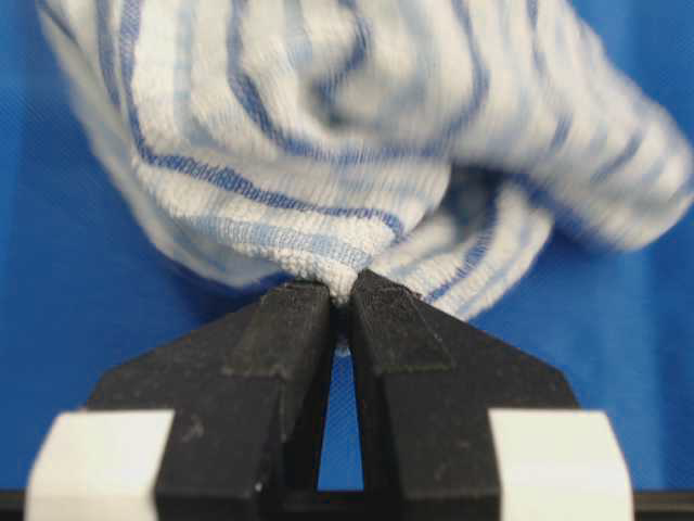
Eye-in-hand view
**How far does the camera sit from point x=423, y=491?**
7.1 centimeters

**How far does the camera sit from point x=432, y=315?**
11.6 centimeters

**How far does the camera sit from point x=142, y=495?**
6.9 centimeters

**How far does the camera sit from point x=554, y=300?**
20.3 centimeters

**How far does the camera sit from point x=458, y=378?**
9.1 centimeters

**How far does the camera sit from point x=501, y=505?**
7.0 centimeters

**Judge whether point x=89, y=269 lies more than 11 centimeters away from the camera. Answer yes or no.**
yes

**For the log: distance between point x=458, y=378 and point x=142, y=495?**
4.3 centimeters

